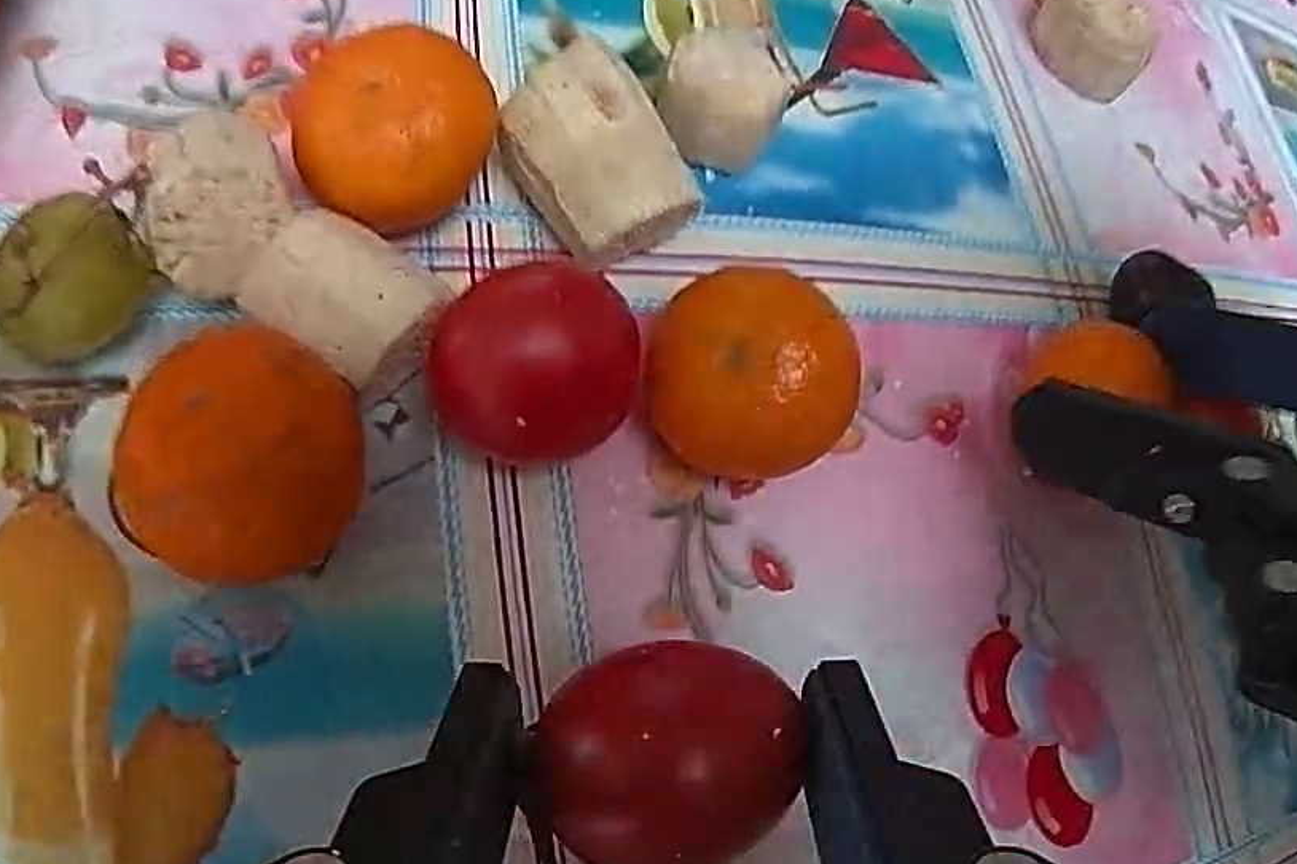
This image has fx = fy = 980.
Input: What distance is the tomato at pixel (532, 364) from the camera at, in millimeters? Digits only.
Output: 141
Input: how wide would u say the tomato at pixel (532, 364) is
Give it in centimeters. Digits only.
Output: 3.2
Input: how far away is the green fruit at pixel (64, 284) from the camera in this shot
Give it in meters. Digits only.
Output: 0.125
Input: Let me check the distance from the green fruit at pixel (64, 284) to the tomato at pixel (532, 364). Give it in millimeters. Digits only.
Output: 73
